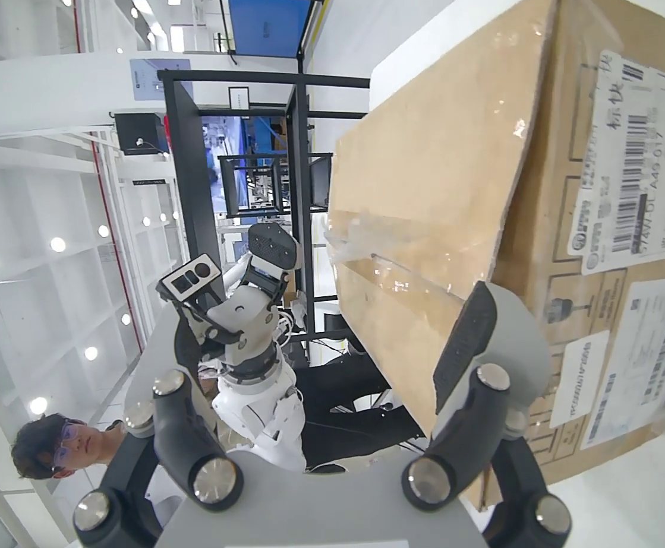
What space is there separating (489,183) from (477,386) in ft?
0.300

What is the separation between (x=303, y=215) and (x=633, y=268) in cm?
81.7

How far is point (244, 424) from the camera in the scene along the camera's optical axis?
0.354 meters

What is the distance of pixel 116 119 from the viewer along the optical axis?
2.947 m

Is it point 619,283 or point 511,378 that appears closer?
point 511,378

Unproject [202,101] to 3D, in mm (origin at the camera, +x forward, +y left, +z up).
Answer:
(3058, 1440, 1882)

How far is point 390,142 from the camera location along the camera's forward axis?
21.7 centimetres

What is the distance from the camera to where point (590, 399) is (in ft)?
0.461

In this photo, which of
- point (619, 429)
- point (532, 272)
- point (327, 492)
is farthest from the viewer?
point (619, 429)

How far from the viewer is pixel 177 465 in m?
0.061

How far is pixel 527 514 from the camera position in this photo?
0.193 ft

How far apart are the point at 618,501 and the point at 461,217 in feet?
0.940

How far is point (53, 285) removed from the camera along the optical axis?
3.675 m

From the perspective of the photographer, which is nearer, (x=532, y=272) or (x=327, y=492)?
(x=327, y=492)

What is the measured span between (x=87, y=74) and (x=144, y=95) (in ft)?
1.730

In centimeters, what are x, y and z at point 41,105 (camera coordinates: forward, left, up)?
(255.9, 285.2, 164.5)

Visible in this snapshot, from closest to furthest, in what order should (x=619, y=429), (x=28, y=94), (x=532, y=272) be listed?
(x=532, y=272) < (x=619, y=429) < (x=28, y=94)

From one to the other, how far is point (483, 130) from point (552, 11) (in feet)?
0.154

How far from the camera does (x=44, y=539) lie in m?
2.485

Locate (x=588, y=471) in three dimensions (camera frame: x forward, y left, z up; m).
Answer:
(0.241, -0.231, -0.179)

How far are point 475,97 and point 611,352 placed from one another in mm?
141

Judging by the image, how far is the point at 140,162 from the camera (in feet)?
13.770

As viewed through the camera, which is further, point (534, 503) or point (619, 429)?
point (619, 429)
